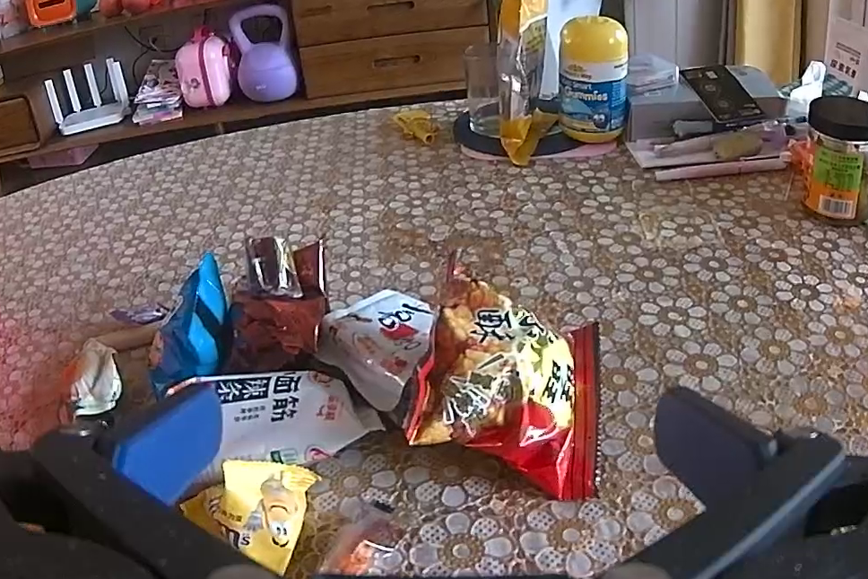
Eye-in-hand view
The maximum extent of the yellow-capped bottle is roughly 11.1 cm.
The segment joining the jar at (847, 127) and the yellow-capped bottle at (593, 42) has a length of 22.6 cm.
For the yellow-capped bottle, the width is 5.9 cm.
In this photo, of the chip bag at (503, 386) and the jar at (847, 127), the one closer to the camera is the chip bag.
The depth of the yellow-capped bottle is 54.3 cm.
